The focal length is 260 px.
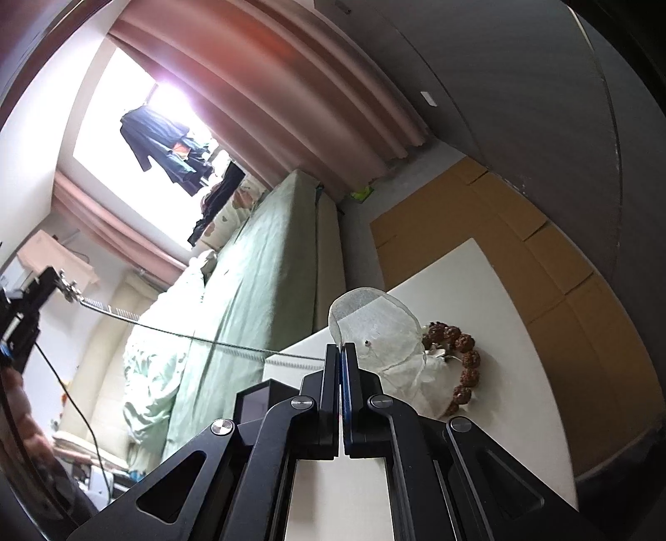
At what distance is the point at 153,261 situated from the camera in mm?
1869

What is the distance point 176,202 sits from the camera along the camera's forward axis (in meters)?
1.954

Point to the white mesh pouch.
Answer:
(375, 329)

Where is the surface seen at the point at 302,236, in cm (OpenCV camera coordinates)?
(-13.3, -19.9, 99.0)

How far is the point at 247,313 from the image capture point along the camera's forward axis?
718 millimetres

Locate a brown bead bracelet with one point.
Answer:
(466, 362)

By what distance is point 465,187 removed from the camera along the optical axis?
3.209ft

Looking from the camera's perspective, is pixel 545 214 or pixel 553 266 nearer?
pixel 553 266

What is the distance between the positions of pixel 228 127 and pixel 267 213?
0.666m

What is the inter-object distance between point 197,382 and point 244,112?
1.442 metres

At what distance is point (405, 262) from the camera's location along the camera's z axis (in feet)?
3.358

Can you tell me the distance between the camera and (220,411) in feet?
1.684

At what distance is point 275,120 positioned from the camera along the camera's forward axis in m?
1.270

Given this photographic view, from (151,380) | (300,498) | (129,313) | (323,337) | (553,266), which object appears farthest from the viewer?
(129,313)

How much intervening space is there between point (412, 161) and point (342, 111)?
0.537m

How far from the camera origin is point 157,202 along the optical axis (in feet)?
5.935

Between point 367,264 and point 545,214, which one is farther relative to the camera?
point 367,264

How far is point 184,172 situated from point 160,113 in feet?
2.538

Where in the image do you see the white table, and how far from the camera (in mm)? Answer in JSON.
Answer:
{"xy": [500, 316], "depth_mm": 217}

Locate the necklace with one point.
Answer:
(200, 339)

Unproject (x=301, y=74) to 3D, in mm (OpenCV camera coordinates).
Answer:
(-192, -1173, 1047)
